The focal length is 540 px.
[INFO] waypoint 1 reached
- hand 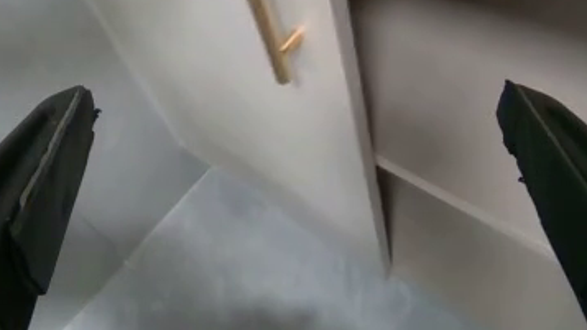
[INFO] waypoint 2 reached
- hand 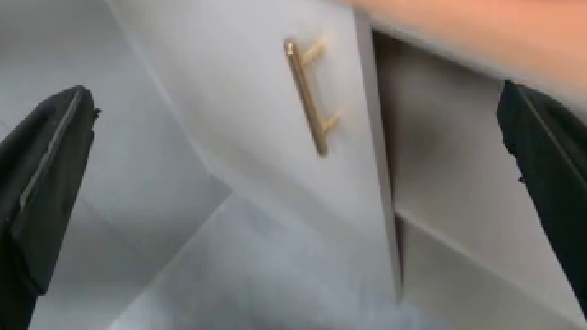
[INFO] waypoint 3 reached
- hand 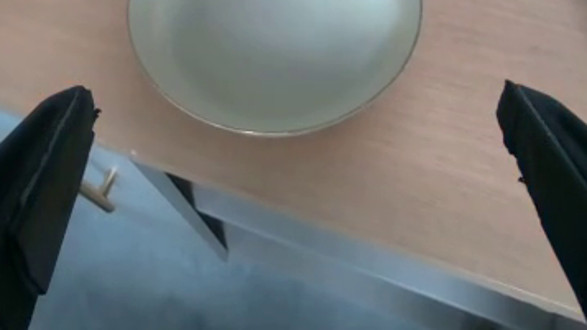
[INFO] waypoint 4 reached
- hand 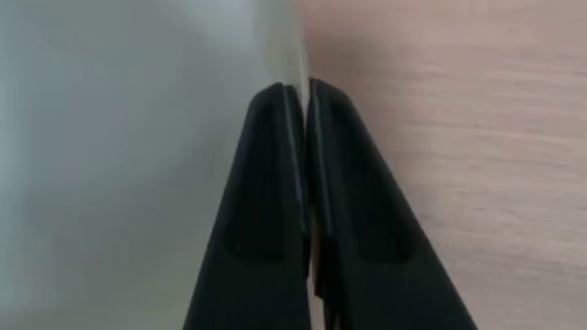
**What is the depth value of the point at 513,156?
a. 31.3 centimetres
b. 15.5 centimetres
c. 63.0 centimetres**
b.

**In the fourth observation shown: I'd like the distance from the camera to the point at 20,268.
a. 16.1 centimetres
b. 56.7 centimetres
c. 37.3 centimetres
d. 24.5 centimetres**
a.

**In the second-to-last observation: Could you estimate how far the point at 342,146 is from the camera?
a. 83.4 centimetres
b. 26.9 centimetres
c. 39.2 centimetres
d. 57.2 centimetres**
b.

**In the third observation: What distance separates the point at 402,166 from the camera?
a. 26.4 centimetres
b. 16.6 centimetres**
a.

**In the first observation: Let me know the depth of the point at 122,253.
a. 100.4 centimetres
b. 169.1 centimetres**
a.

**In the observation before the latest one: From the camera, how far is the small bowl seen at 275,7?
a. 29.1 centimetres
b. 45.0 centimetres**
a.

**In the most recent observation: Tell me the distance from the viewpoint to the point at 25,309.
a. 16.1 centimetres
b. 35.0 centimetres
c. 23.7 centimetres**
a.

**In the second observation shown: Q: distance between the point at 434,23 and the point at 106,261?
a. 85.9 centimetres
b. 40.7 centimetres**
a.

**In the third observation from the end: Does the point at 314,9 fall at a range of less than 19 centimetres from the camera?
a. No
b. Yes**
a.

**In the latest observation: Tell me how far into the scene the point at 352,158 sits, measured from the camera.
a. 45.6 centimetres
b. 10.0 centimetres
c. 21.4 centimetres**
b.

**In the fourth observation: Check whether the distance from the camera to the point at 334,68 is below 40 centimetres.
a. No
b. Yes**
b.

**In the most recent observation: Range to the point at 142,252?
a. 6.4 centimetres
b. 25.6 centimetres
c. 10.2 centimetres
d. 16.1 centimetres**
d.

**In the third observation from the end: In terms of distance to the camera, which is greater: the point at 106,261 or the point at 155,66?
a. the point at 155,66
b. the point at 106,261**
b.

